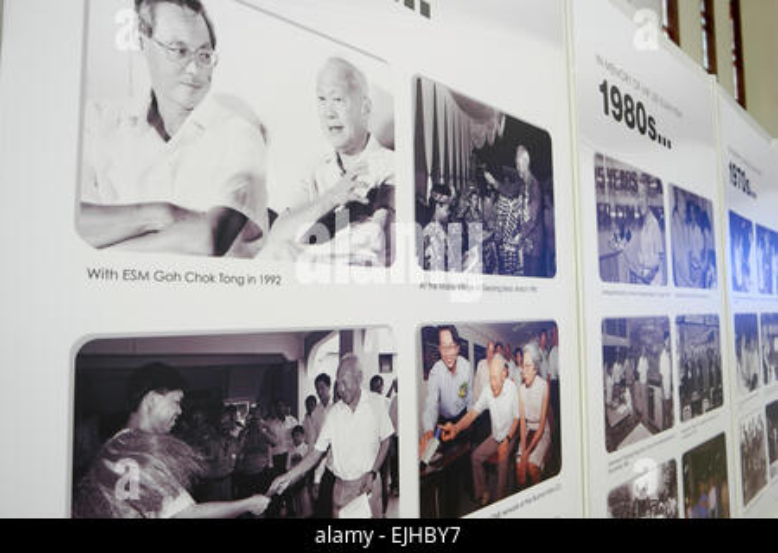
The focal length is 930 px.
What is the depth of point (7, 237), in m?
0.887
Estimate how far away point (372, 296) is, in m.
1.209
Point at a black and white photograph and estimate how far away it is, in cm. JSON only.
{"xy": [237, 425], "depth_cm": 103.9}
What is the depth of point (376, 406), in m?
1.202
